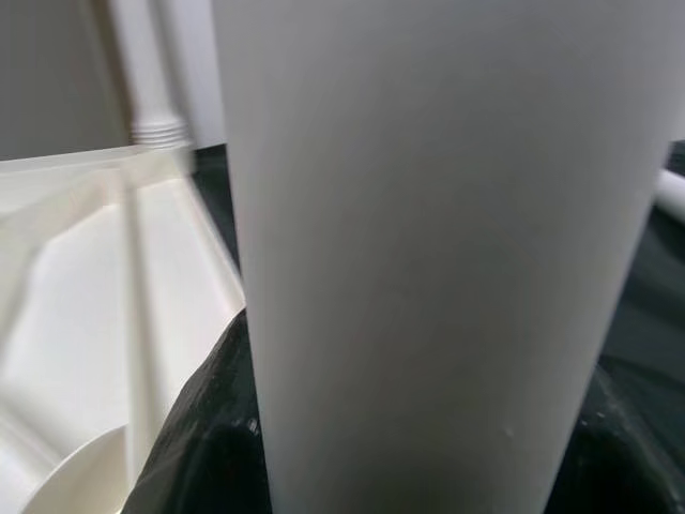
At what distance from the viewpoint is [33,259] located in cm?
27.4

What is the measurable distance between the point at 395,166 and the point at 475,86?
1.1 centimetres

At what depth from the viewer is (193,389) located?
6.3cm

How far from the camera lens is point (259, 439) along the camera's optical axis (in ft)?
0.19

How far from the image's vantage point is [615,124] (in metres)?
0.05

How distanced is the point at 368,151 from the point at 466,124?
0.01 m

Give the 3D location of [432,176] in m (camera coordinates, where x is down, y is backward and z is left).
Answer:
(-0.008, -0.045, -0.009)

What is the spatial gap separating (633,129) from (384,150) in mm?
29

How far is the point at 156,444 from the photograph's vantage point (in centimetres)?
6.2

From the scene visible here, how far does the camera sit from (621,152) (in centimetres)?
5.0

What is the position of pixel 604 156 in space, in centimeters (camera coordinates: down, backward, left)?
(-1.1, -4.8, -2.9)

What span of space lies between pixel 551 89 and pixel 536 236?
16 millimetres

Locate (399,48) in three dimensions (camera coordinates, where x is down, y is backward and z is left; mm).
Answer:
(-19, -41, -5)

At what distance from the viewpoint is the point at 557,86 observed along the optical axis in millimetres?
42

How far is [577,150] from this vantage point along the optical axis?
0.05 meters

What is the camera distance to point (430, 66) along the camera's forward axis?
1.65 inches
